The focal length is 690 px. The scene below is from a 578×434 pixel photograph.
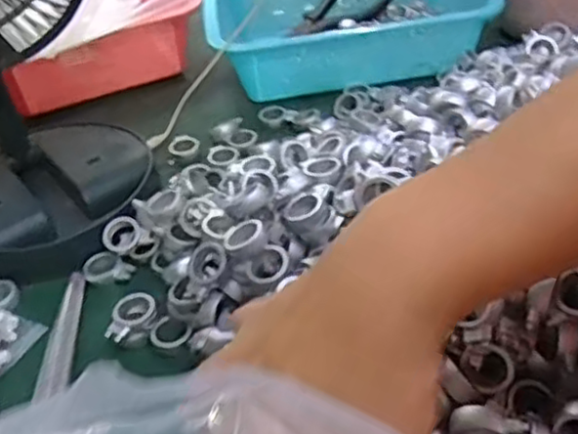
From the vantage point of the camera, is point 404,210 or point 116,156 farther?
point 116,156

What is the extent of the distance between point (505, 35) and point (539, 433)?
1.610ft

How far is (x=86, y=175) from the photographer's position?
1.768ft

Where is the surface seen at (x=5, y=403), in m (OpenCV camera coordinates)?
(-0.163, 0.107, 0.413)

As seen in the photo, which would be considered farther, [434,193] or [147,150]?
[147,150]

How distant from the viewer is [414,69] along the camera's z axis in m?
0.634

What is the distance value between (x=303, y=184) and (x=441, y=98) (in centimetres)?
10.5

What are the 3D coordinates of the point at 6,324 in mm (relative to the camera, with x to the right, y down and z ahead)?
(-178, 67, 451)

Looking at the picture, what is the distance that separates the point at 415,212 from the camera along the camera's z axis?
22.9 cm

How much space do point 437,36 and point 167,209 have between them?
303 millimetres

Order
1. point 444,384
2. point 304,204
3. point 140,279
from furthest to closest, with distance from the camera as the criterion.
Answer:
1. point 140,279
2. point 304,204
3. point 444,384

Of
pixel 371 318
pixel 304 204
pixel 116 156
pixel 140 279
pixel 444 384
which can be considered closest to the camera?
pixel 371 318

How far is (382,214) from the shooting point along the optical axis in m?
0.237

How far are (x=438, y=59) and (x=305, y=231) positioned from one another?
293 mm

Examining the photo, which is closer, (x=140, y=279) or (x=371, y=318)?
(x=371, y=318)

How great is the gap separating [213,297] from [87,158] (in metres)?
0.207

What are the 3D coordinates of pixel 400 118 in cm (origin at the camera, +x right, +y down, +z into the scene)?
(7.5, -6.6, 45.6)

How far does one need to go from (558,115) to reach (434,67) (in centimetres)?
41.4

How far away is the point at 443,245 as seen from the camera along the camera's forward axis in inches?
8.68

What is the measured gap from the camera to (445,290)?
0.222m

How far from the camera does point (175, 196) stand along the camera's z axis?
1.545ft

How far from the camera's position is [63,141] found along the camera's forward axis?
576mm

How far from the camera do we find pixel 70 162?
21.76 inches
